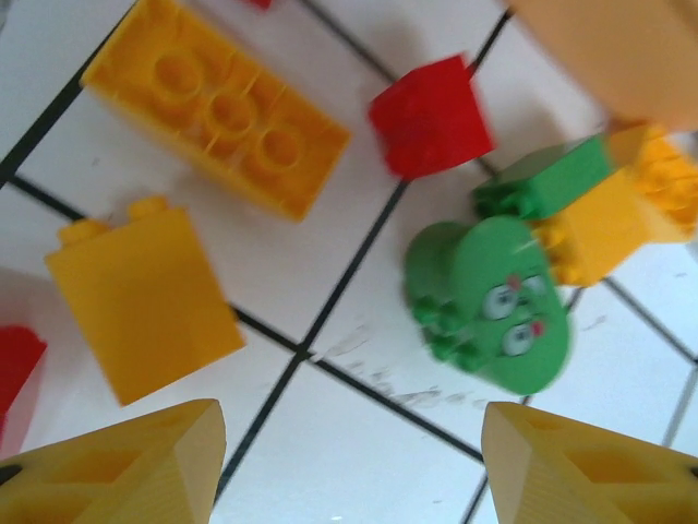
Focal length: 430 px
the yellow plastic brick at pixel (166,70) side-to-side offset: 4.9 centimeters to the left
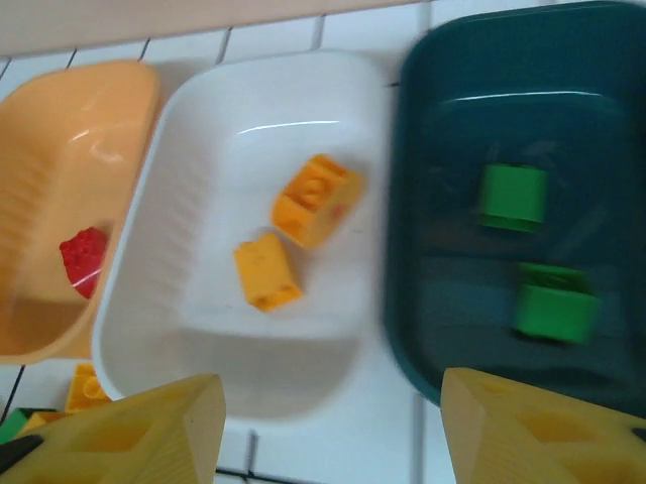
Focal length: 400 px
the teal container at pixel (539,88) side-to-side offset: 15.4 centimeters to the right
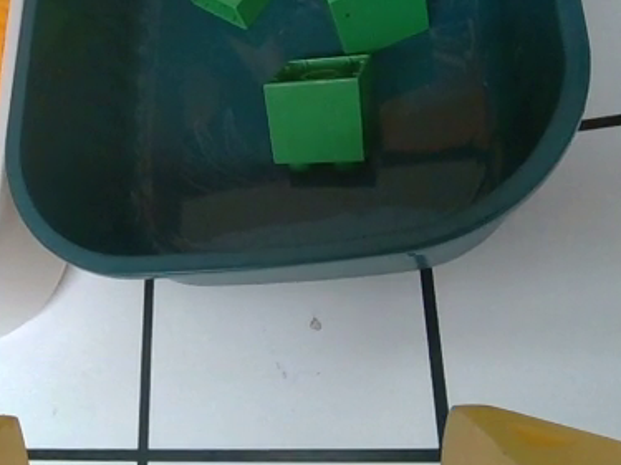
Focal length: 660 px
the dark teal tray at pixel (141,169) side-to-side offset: 3.2 centimeters to the left
